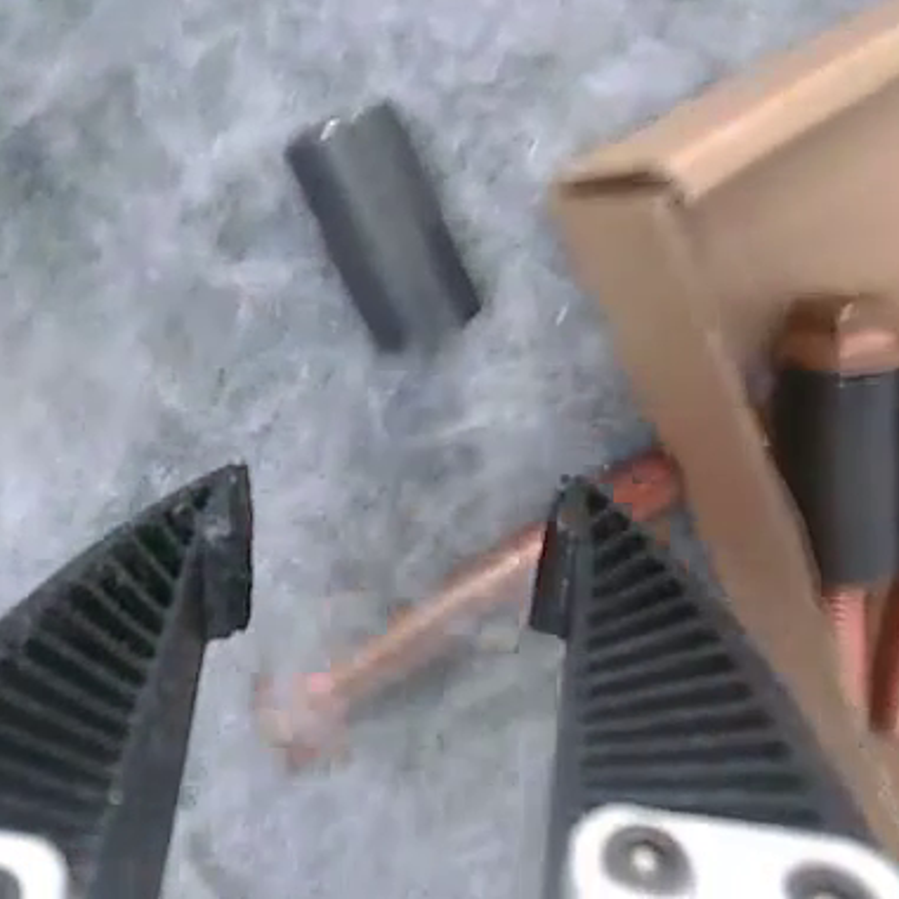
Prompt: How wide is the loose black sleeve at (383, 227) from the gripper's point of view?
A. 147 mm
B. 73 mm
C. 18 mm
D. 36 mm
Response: C

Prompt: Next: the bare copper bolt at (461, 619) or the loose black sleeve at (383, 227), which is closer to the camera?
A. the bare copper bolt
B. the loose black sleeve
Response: B

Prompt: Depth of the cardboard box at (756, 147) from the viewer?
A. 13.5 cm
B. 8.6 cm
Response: A

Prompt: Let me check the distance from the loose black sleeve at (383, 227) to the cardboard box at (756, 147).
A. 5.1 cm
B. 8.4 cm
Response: A

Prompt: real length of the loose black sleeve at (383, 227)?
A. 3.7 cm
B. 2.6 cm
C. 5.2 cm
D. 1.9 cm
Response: A

